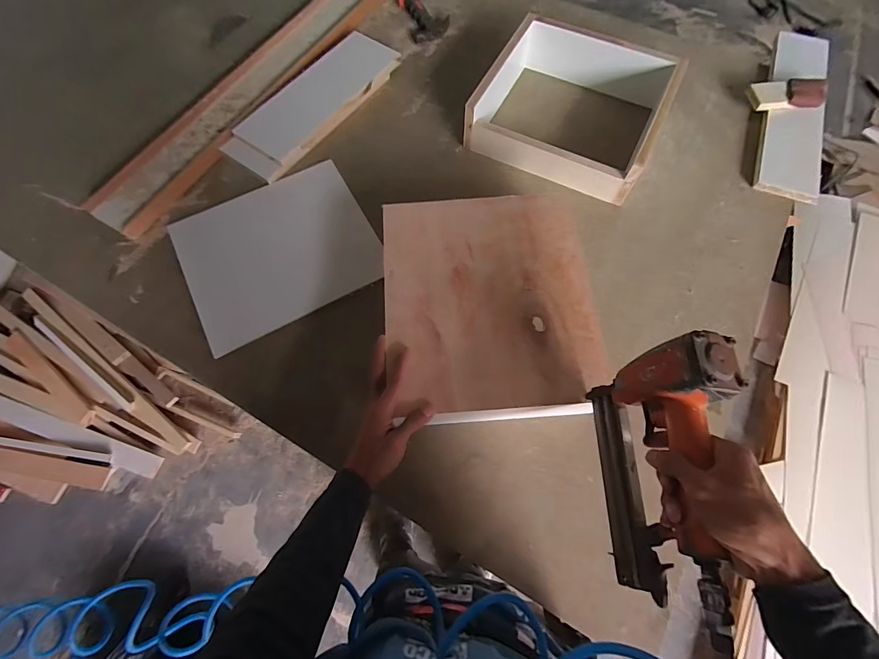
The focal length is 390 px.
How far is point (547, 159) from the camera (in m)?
0.722
